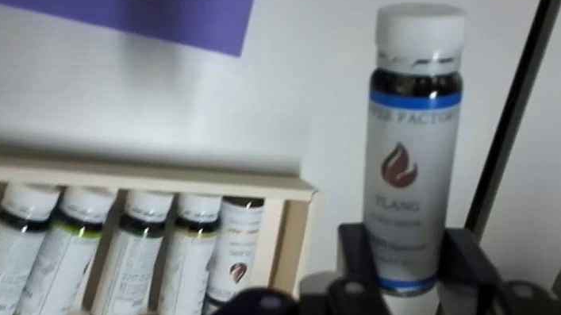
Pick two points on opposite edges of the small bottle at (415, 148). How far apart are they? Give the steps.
Physical size ≈ 2.2 cm
Endpoints: (366, 146), (453, 151)
Size in the image = √((453 − 366)² + (151 − 146)²) = 87 px
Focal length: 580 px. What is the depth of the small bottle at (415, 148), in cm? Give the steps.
Distance = focal length × physical size ÷ size in the image = 580 × 2.2 ÷ 87 = 14.7 cm
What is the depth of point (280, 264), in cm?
34.2
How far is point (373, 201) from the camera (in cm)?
15.8
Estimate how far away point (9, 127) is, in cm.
26.8
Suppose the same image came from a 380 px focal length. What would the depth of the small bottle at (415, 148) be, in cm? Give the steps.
Distance = focal length × physical size ÷ size in the image = 380 × 2.2 ÷ 87 = 9.6 cm
